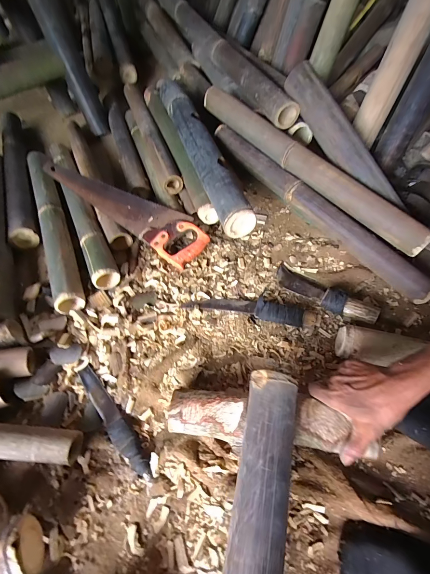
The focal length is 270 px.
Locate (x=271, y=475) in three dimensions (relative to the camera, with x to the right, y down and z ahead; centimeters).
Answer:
(7.1, 23.7, 34.5)

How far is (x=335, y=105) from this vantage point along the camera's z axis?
633 mm

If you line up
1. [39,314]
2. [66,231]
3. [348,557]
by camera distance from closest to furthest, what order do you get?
[348,557], [39,314], [66,231]

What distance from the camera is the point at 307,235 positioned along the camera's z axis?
72.0 cm

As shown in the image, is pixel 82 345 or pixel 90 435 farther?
pixel 82 345

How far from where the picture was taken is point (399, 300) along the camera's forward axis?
60.6 centimetres

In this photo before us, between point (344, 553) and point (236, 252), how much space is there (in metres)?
0.580

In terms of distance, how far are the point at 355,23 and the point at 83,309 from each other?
138.3cm

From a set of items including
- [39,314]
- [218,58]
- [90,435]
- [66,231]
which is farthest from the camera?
[218,58]

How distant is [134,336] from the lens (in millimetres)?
598

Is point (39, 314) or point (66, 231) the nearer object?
point (39, 314)

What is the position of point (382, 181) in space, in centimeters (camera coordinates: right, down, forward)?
(37.2, -23.3, 60.6)

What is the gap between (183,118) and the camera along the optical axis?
0.741 metres

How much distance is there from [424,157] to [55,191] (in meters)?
1.085

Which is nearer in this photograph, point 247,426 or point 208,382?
point 247,426

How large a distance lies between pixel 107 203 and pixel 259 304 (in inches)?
18.83

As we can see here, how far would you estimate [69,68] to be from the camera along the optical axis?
2.991 feet

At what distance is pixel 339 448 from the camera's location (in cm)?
40.6

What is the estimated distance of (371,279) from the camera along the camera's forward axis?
2.074ft

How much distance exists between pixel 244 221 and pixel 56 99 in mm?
1065

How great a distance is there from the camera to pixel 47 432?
1.562ft

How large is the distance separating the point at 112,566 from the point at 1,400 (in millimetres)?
342

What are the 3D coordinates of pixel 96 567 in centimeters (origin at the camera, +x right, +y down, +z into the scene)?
(-17.9, 42.3, 41.3)
